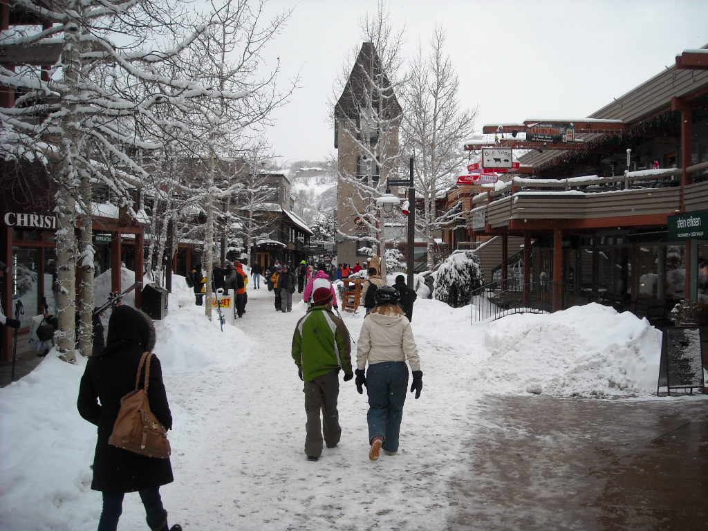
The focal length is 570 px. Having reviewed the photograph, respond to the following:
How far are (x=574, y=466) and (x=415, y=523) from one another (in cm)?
212

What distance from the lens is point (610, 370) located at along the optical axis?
29.6 ft

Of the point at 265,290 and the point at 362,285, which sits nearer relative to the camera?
the point at 362,285

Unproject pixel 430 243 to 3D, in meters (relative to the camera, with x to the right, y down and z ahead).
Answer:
(3.62, -1.03, 27.20)

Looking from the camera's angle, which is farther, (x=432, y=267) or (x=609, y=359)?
(x=432, y=267)

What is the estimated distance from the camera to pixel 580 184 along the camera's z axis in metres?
17.2

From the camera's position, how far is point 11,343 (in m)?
10.9

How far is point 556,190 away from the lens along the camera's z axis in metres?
20.2

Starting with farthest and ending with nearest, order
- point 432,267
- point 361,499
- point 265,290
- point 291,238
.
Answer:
point 291,238 > point 265,290 > point 432,267 > point 361,499

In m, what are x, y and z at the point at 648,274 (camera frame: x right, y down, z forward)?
(9.17, 0.29, 17.84)

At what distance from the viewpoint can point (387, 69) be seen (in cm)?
2650

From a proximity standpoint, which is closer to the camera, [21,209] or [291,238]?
[21,209]

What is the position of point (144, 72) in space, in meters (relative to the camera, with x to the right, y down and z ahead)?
(-2.57, -2.37, 7.06)

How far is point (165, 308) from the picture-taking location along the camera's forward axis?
44.5ft

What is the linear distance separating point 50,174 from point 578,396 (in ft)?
26.7

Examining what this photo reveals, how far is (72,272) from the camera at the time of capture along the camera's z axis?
7410mm

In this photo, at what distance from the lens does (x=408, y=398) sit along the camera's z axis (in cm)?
845

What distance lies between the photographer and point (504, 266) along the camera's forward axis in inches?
989

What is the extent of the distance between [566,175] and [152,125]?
20727 mm

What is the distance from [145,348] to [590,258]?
2116 centimetres

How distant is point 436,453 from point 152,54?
5610 mm

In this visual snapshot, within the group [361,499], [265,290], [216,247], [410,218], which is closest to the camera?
[361,499]

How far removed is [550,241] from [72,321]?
2121cm
